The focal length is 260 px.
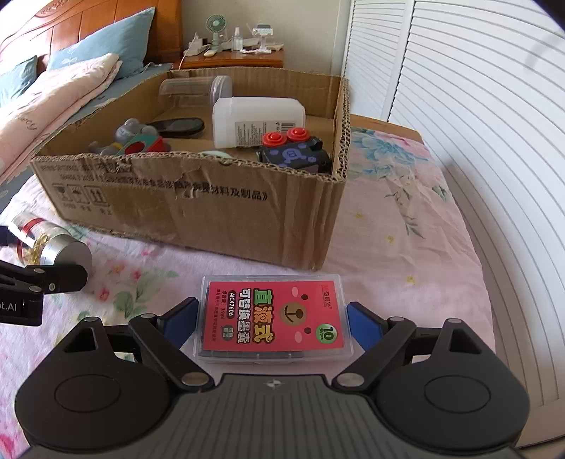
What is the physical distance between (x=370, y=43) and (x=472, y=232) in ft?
2.806

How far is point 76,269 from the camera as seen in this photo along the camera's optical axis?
0.140 meters

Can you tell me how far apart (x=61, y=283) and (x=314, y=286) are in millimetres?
157

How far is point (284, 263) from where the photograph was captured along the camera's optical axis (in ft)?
0.551

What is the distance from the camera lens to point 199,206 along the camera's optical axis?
144 millimetres

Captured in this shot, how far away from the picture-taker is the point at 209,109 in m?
0.305

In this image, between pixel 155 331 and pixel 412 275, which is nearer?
pixel 155 331

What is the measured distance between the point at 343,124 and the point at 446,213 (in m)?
0.145

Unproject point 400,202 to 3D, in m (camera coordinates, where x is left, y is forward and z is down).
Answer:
(-0.117, 0.225, -0.037)

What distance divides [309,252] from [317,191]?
0.044 m

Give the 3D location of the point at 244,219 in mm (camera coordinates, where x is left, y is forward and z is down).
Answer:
(17, 145, -13)

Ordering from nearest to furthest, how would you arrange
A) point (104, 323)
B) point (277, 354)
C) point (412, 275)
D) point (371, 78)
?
point (277, 354), point (104, 323), point (412, 275), point (371, 78)

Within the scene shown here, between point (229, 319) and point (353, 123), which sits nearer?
point (229, 319)

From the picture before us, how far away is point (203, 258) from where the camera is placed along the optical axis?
180 millimetres

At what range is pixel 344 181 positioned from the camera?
11.7 cm

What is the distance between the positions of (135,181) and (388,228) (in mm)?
190

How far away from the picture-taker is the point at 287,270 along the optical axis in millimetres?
172

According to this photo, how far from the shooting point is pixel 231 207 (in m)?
0.140

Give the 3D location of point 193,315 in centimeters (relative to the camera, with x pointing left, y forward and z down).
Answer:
(4.1, 12.6, 3.7)

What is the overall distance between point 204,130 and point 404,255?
242 millimetres

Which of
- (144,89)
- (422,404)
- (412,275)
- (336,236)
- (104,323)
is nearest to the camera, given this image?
(422,404)

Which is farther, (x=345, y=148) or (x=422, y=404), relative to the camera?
(x=345, y=148)

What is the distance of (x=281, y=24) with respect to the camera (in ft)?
3.338
